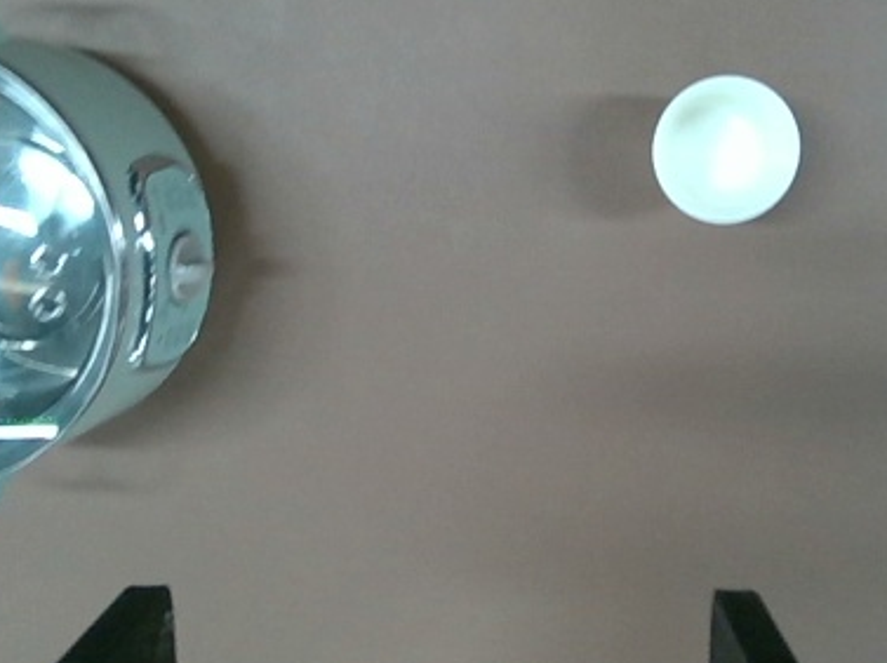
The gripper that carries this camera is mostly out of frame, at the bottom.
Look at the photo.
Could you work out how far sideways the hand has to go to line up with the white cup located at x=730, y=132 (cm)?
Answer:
13.5 centimetres right.
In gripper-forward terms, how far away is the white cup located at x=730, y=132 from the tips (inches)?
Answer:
About 13.5 inches.
